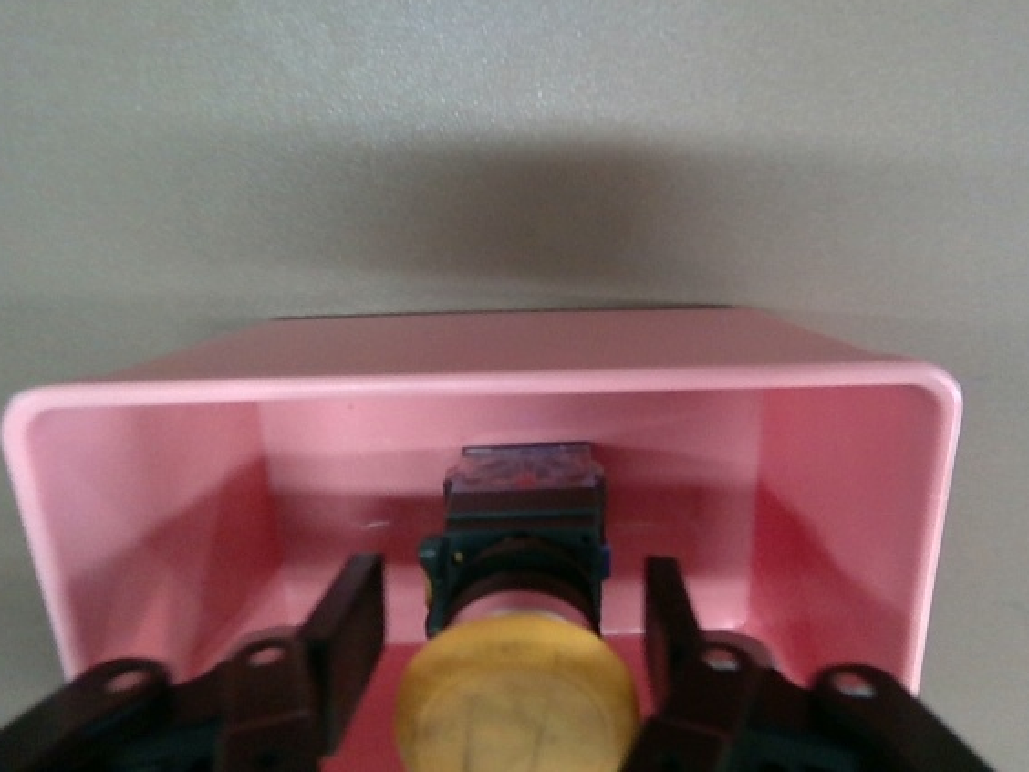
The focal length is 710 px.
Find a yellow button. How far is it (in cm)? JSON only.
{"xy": [517, 690], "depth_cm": 10.3}
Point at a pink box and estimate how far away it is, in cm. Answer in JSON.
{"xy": [852, 446], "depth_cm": 13.8}
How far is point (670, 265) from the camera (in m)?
0.172
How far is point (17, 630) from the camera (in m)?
0.191
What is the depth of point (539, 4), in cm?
15.6
